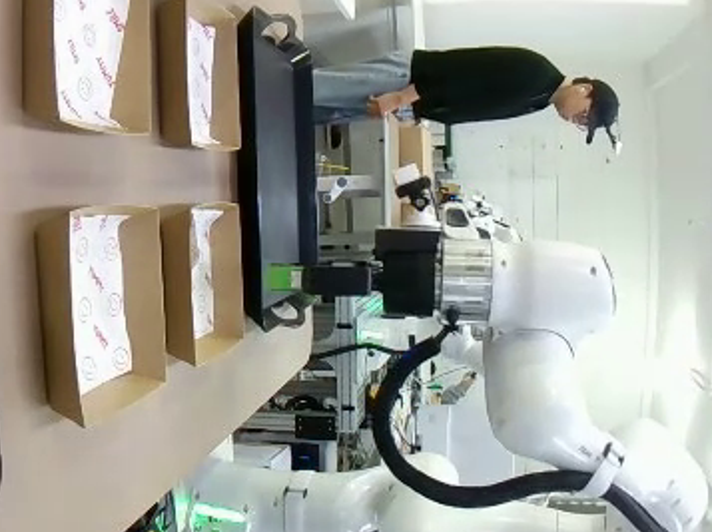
[INFO] the surface at (10, 439) z distance from camera: 40 cm
[INFO] foreground pick, the surface at (70, 168) vs the surface at (146, 399): The surface at (70, 168)
[INFO] which farther the surface at (481, 266) or the surface at (539, 40): The surface at (539, 40)
